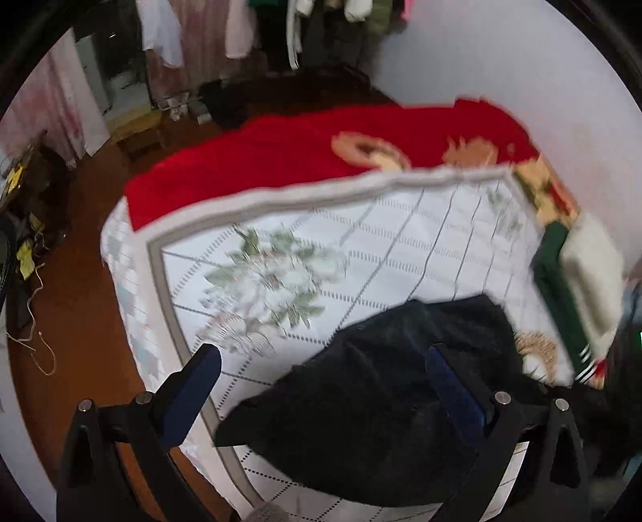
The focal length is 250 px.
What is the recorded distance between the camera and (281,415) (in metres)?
0.222

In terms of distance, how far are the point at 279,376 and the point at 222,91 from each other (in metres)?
1.480

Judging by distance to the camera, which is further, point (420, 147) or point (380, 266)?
point (420, 147)

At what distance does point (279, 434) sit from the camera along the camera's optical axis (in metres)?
0.215

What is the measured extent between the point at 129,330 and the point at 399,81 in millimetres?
1810

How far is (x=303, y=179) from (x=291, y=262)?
0.140 m

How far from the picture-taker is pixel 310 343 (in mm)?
278

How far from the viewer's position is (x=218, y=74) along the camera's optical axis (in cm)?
103.6

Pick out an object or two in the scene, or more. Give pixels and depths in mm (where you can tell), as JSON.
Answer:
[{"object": "brown floor", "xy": [80, 304]}, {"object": "white bedspread", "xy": [401, 249], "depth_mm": 354}, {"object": "dark garment", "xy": [377, 406], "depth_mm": 233}, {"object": "red blanket", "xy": [280, 160], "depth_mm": 368}]

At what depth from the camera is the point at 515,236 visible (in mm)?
433

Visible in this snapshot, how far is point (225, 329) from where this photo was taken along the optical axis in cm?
26.7

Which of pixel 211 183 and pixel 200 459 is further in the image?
pixel 211 183

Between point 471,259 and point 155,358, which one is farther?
point 471,259

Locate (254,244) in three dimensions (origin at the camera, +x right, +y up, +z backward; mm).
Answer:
(-86, 30, -310)

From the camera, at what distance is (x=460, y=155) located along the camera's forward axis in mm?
486

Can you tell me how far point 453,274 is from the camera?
14.10 inches

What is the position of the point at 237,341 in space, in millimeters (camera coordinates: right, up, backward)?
(-96, -84, -264)

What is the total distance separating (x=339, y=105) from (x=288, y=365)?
4.598 feet
